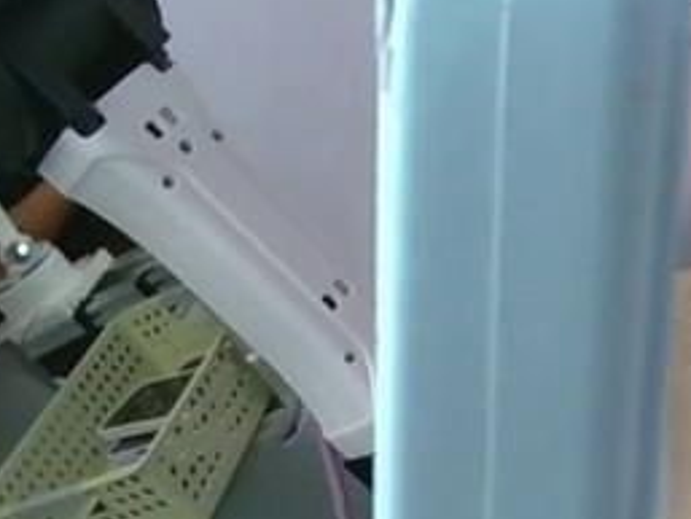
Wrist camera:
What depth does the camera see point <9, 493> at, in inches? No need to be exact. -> 37 inches
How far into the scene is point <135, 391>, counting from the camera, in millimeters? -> 1081 millimeters
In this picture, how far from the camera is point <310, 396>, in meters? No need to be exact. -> 0.49 meters
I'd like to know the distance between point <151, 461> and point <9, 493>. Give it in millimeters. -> 189 millimeters
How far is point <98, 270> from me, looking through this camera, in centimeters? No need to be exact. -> 150 centimeters
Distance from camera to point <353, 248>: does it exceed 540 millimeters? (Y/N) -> Y
